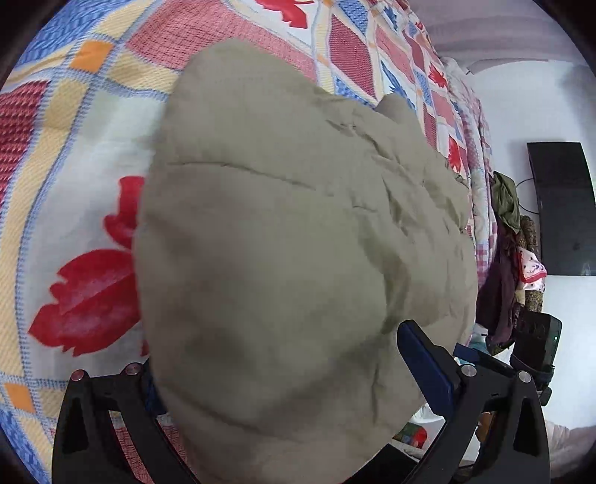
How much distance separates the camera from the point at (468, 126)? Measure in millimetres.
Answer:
683
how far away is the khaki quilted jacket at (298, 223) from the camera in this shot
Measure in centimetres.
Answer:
8.2
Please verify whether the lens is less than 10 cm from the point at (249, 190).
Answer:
Yes
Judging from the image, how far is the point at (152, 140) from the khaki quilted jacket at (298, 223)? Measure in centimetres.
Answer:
8.4
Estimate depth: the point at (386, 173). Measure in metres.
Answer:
0.124
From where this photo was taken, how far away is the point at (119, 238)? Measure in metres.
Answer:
0.078
